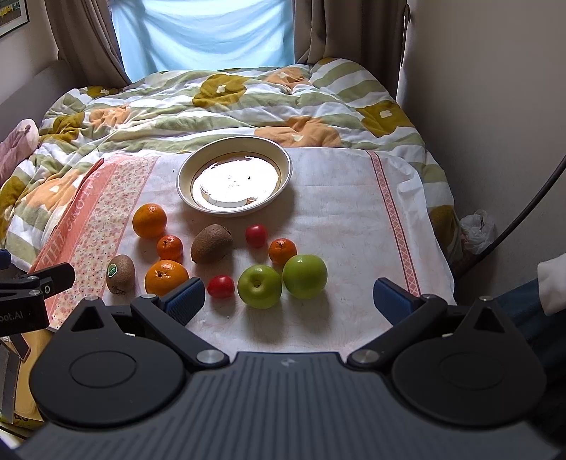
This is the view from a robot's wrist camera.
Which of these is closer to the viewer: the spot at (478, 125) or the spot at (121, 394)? The spot at (121, 394).
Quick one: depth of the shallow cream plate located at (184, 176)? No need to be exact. Around 44 cm.
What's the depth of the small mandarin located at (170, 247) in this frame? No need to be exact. Around 35 cm.
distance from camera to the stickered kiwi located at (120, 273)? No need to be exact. Around 31 cm.
